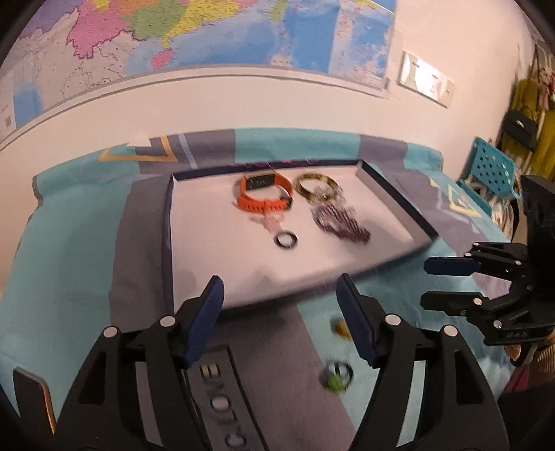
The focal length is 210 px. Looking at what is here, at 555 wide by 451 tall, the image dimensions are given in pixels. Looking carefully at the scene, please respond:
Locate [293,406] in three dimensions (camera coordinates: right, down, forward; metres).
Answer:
(0.010, 0.128, 0.109)

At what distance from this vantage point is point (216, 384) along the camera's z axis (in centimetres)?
11.4

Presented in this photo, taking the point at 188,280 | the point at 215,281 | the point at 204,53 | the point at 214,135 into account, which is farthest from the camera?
the point at 214,135

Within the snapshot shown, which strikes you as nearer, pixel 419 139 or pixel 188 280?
pixel 188 280

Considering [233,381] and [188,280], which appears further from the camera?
[188,280]

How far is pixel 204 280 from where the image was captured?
173 millimetres

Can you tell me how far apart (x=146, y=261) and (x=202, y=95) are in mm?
255

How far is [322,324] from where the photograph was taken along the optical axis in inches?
6.29

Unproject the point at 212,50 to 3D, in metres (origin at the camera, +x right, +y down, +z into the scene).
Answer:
(-0.099, -0.255, 0.226)

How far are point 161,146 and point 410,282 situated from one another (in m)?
0.39

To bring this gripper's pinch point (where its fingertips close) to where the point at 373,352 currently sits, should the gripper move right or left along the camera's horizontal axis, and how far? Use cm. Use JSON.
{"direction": "right", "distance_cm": 3.4}

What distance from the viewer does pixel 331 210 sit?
9.86 inches

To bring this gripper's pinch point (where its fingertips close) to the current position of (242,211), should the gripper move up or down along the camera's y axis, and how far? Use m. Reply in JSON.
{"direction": "up", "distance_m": 0.049}

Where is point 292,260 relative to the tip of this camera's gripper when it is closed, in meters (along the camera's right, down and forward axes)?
(0.013, 0.001, 0.073)

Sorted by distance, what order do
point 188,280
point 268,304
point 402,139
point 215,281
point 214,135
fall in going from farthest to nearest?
point 402,139 > point 214,135 > point 188,280 > point 268,304 > point 215,281

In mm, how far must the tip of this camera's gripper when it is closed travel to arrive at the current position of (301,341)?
62

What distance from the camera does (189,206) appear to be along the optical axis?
0.24 meters

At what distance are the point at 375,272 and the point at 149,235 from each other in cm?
23.3

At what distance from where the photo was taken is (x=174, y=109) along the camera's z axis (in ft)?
0.89

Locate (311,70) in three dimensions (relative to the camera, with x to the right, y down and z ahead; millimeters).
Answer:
(55, -260, 293)

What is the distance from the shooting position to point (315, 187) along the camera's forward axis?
0.30 meters

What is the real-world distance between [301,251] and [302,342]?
0.300ft

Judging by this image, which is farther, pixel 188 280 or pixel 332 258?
pixel 332 258

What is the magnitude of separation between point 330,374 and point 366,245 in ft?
0.49

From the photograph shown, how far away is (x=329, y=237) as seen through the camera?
231 millimetres

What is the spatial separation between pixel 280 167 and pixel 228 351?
0.24 meters

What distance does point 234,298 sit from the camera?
0.17 m
